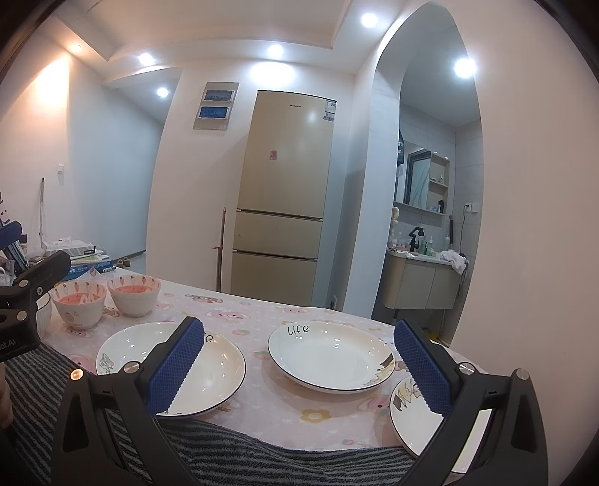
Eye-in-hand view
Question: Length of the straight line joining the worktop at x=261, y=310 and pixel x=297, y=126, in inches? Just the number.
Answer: 47

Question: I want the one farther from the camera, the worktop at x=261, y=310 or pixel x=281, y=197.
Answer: pixel x=281, y=197

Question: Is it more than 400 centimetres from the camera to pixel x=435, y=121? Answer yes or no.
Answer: No

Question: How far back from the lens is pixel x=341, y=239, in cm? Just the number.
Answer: 182

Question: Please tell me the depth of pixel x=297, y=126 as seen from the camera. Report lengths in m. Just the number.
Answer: 1.28

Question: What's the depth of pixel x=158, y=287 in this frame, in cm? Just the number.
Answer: 41

